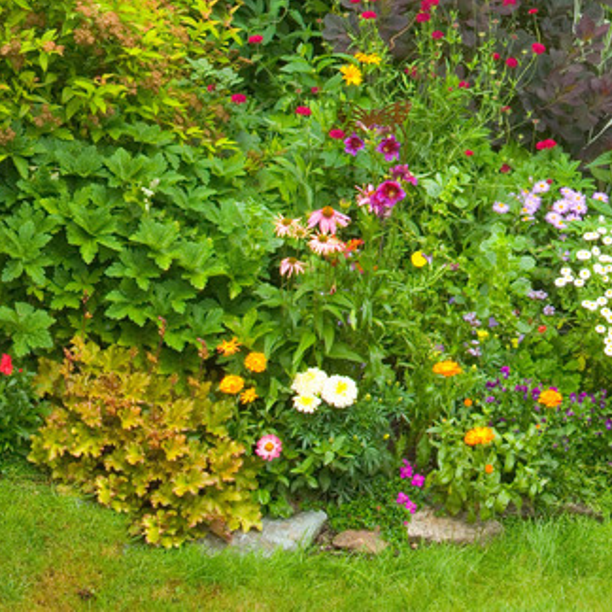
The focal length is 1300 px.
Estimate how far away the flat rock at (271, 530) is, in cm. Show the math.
Endpoints: (226, 545), (325, 526)
True span ≈ 27.2 cm
Span in the image = √((325 - 226)² + (545 - 526)²) = 101 px
Distance from the camera = focal length · true span / span in the image = 1300 · 27.2 / 101 = 350.1 cm
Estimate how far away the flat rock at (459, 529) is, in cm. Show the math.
Endpoints: (406, 525), (503, 530)
True span ≈ 26.9 cm
Span in the image = √((503 - 406)² + (530 - 525)²) = 97 px
Distance from the camera = focal length · true span / span in the image = 1300 · 26.9 / 97 = 360.5 cm
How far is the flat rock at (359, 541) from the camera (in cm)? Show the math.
Endpoints: (331, 538), (387, 544)
True span ≈ 15.5 cm
Span in the image = √((387 - 331)² + (544 - 538)²) = 56 px
Distance from the camera = focal length · true span / span in the image = 1300 · 15.5 / 56 = 359.8 cm
